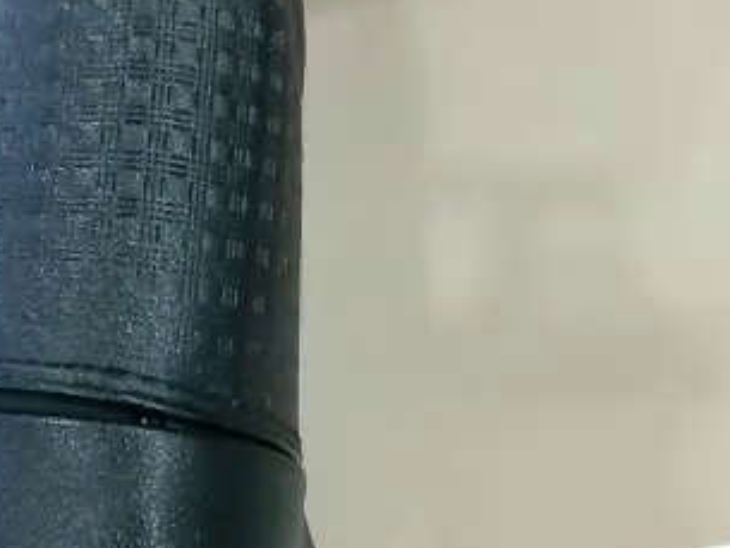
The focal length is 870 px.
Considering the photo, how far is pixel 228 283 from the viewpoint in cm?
10.4

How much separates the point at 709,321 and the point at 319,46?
0.712 ft

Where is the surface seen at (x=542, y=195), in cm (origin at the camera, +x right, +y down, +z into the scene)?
(7.9, -3.6, 38.3)

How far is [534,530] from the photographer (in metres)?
0.386

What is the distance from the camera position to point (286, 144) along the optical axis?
114 mm

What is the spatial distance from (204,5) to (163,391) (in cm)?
4.8

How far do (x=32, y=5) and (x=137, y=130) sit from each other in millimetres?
22

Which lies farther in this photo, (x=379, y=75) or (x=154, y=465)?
(x=379, y=75)

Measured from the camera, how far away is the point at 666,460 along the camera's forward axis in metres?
0.382

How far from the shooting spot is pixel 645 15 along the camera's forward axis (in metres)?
0.379

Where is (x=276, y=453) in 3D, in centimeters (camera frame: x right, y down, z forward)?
(-1.1, 2.3, 10.9)

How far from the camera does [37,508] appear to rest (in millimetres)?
88

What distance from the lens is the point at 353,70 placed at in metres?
0.388

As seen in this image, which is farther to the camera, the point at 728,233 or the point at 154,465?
the point at 728,233

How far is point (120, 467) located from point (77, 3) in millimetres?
56

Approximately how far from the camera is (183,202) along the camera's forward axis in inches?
4.00

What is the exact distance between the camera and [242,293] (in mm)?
106

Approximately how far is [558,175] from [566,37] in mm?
64

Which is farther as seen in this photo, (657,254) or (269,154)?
(657,254)

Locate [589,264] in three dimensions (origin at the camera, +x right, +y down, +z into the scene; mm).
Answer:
(101, -6, 383)

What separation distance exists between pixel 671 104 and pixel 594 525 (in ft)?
0.647
